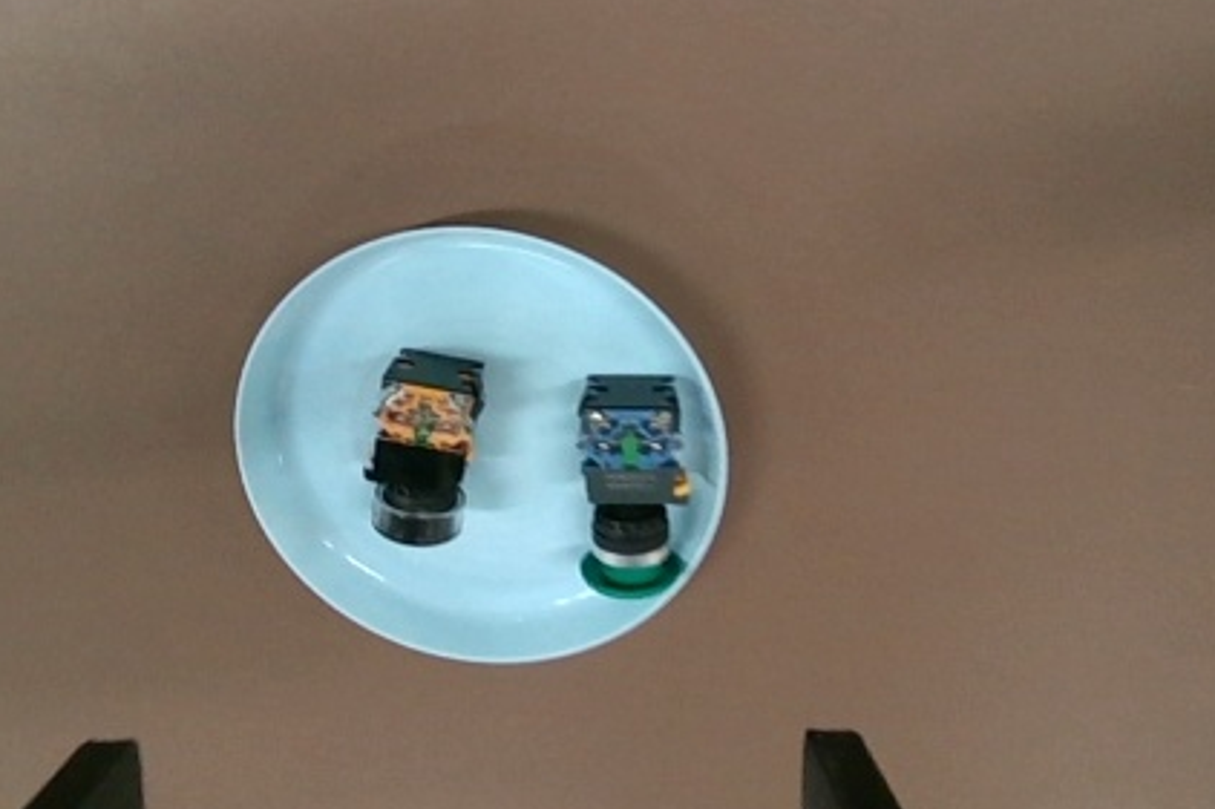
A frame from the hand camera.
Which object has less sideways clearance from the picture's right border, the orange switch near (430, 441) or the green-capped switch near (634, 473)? The green-capped switch.
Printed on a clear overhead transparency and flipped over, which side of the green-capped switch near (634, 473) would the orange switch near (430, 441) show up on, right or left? Right.
